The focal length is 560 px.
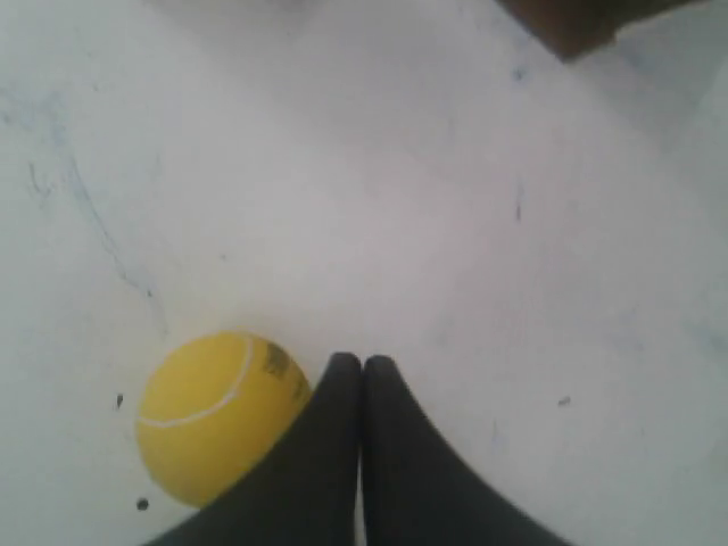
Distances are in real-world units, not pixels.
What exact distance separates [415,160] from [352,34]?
6.2cm

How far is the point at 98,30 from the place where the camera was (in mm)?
214

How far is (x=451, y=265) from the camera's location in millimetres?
265

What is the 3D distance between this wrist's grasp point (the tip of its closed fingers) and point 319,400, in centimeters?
2.7

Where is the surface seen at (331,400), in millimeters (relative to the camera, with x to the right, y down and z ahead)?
(-5, 25, 94)

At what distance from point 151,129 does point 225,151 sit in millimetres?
29

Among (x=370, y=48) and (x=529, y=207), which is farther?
(x=529, y=207)

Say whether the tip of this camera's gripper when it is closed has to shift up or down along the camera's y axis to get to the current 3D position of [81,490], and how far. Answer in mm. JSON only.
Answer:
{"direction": "down", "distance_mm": 58}

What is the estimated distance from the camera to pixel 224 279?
0.749ft

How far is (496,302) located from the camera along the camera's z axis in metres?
0.274

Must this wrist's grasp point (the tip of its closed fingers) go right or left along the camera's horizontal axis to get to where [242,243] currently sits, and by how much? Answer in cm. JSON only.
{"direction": "left", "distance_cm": 4.9}

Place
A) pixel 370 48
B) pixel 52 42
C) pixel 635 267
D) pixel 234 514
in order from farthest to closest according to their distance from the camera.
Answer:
pixel 635 267
pixel 370 48
pixel 52 42
pixel 234 514

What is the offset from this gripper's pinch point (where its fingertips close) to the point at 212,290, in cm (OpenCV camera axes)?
(-6.0, -1.5, 10.6)

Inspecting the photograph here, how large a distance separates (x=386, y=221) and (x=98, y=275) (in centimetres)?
12.0

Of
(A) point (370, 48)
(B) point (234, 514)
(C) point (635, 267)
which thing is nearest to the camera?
(B) point (234, 514)

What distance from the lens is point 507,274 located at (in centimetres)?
27.7

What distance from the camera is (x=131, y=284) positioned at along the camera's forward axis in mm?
216

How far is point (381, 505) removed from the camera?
7.1cm

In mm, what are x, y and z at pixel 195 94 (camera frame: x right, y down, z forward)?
(-67, -62, 225)

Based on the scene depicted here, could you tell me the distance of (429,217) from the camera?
262 mm

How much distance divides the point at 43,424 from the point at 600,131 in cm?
28.7

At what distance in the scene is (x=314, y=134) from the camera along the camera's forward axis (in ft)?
0.796

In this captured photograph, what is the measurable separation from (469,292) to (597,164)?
10.2cm

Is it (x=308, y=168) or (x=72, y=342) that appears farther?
(x=308, y=168)

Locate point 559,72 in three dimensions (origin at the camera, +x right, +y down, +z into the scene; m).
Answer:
(0.101, -0.091, 0.289)

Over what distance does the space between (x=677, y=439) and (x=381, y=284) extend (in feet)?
0.655

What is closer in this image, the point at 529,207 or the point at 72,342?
the point at 72,342
